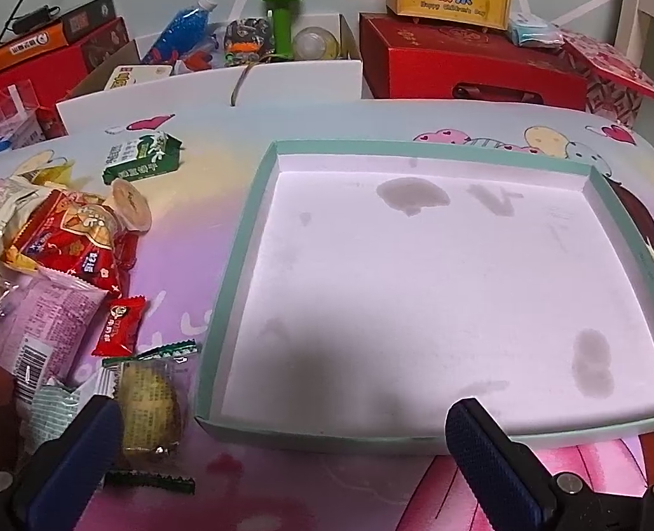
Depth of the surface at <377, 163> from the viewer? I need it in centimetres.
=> About 31.8 centimetres.
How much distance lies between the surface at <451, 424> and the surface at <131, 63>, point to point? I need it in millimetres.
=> About 792 millimetres.
